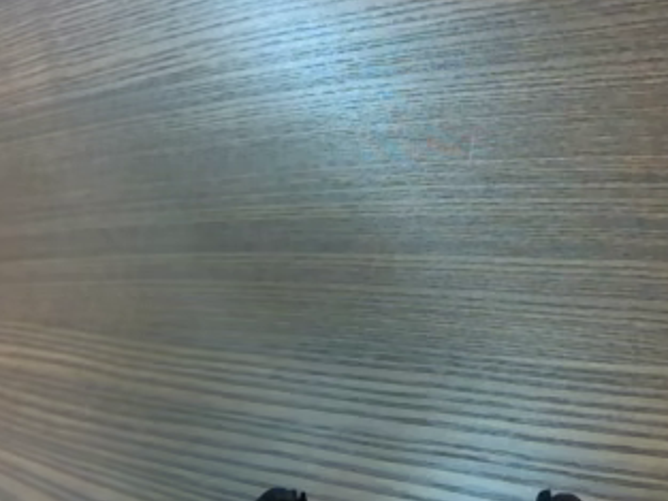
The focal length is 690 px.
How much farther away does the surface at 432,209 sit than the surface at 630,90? About 4.8 cm
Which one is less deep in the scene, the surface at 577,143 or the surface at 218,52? The surface at 577,143
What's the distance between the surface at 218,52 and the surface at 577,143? About 15.5 cm
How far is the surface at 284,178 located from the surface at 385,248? About 5.3 cm
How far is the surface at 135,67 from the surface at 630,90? About 21.9 cm
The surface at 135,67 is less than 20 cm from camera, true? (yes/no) No
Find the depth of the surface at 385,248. About 26.2 cm
